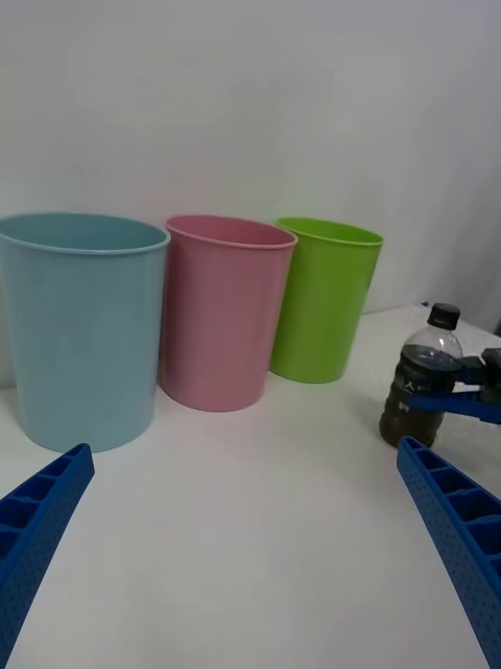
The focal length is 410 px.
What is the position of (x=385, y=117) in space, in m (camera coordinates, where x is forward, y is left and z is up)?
(0.713, -0.239, 0.384)

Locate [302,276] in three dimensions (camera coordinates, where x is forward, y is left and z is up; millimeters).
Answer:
(568, -74, 83)

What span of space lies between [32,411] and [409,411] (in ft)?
1.336

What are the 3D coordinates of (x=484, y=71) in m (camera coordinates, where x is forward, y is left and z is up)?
(0.817, -0.474, 0.533)

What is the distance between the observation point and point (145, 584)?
30.3 centimetres

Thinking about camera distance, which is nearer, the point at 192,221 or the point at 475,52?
the point at 192,221

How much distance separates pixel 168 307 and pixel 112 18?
12.15 inches

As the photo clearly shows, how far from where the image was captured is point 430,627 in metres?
0.310

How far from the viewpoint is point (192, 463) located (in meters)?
0.429

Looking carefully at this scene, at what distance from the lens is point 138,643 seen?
0.268 metres

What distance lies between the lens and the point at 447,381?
0.441 meters

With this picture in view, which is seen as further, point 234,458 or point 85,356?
point 234,458

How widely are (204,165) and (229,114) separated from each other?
2.94 inches

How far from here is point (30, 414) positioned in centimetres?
40.3

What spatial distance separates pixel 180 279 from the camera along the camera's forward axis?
1.529 feet

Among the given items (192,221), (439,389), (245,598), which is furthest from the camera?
(192,221)

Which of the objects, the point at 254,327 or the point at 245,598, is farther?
the point at 254,327

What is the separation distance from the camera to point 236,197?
597 millimetres

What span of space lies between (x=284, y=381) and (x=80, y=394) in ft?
1.045

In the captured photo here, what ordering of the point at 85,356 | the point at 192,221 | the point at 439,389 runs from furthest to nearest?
1. the point at 192,221
2. the point at 439,389
3. the point at 85,356

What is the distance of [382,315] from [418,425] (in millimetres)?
492

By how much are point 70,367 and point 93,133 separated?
0.878 ft

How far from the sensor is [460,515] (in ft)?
0.382
